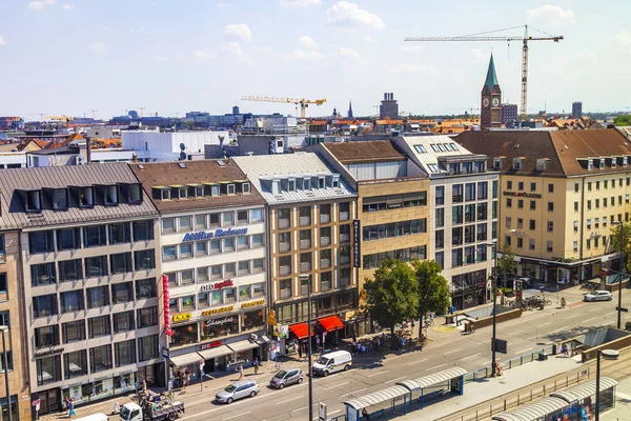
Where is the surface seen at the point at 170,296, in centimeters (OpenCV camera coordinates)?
(-1387, 822, 6950)

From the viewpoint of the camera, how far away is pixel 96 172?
68.1 meters

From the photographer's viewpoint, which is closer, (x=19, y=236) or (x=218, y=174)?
(x=19, y=236)

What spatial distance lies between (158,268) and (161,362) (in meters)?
9.02

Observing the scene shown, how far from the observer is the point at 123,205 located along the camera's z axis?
6675 centimetres

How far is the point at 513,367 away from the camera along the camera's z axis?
237 feet

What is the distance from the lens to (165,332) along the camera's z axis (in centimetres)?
6825

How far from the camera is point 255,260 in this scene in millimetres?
75188

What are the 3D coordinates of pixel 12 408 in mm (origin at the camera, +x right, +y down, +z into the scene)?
(-25353, 16565, 60562)

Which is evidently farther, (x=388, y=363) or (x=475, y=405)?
(x=388, y=363)

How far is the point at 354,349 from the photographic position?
78875 millimetres

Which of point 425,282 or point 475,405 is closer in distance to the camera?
point 475,405

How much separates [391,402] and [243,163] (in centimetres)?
3250

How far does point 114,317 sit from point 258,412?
15690mm

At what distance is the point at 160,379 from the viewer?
227 feet

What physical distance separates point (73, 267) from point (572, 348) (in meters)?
52.2

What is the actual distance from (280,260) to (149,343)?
643 inches

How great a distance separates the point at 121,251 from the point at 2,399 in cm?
1562

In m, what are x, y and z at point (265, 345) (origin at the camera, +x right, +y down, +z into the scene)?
(-5.24, 14.17, 76.00)

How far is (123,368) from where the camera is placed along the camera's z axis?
66.4 meters

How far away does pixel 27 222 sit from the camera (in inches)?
2392
